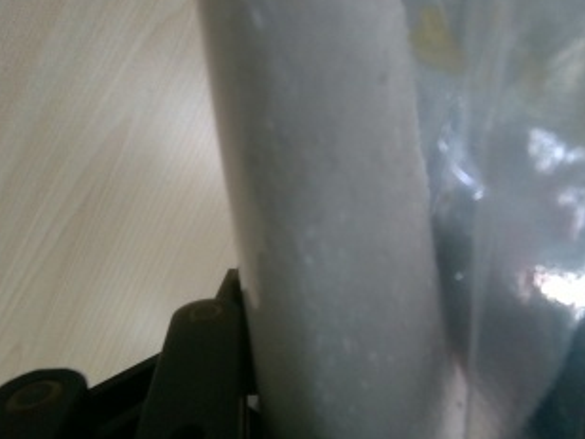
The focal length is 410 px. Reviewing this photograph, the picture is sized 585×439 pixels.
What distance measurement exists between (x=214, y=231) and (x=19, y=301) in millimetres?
205

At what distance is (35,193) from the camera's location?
212 mm

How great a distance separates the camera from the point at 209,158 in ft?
1.15

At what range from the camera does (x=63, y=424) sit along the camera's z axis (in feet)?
0.18

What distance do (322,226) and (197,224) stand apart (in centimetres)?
32.6

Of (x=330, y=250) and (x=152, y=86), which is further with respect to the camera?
(x=152, y=86)

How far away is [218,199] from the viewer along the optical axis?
1.309 ft

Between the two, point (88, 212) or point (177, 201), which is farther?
point (177, 201)

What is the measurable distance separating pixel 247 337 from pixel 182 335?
0.01 meters

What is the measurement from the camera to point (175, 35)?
0.827 ft

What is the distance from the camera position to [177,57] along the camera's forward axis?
263 mm

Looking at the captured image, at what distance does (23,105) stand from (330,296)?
0.598 ft

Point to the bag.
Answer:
[349, 226]

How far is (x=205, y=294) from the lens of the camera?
47.0 centimetres

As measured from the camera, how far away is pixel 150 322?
0.38 m

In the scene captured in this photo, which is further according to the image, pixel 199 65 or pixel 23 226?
pixel 199 65

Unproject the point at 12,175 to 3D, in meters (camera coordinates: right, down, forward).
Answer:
(-0.128, -0.020, 0.197)

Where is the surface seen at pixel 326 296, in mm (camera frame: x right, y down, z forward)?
(6, 13, 70)
